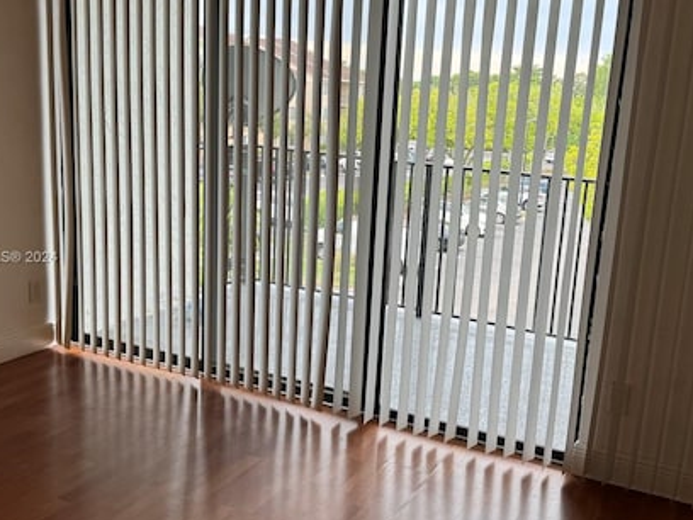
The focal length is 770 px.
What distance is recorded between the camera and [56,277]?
13.9 feet

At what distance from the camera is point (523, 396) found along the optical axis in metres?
3.47

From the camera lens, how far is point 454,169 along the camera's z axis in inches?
120

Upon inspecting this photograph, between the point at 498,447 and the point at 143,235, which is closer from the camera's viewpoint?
the point at 498,447

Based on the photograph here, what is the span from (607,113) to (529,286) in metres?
0.72

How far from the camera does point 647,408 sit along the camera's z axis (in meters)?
2.85

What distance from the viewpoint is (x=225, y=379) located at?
12.6 ft

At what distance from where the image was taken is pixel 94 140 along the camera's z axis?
12.9 feet

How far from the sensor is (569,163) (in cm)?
285

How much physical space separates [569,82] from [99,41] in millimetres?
2294

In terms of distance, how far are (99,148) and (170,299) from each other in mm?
841

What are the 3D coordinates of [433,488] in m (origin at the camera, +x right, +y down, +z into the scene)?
(0.34, 0.87, 2.94)

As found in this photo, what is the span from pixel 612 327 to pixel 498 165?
746 millimetres

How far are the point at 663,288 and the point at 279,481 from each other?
159cm

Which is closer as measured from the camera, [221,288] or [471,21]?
[471,21]

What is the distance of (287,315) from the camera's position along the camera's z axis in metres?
3.64

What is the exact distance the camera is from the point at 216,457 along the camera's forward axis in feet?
10.2

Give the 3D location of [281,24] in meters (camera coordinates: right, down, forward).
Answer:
(-0.28, -1.01, 3.33)

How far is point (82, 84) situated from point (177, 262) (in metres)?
1.02

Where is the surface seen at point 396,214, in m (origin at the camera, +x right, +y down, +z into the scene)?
(0.21, -0.19, 3.24)

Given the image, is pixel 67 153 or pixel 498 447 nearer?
pixel 498 447
